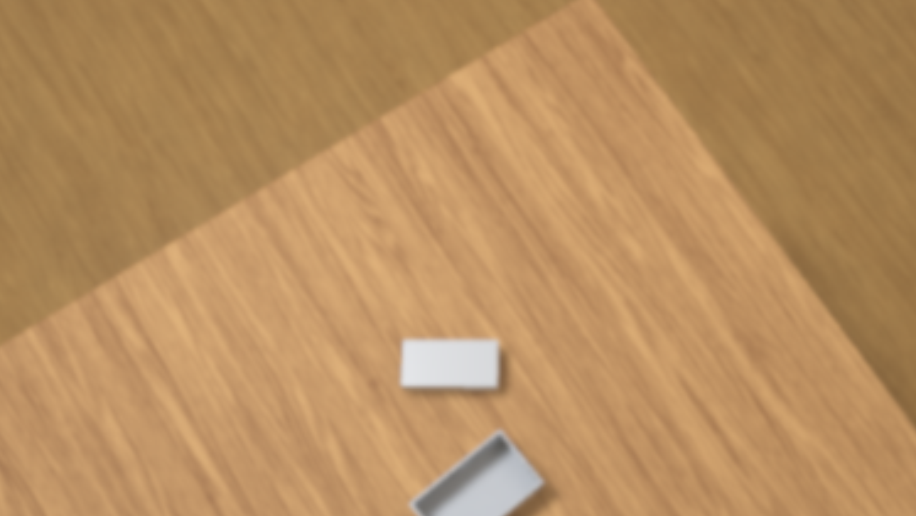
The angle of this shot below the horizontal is 72°.
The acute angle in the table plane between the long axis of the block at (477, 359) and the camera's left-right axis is 2°.
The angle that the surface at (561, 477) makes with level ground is 0°.
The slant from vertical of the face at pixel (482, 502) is 90°.
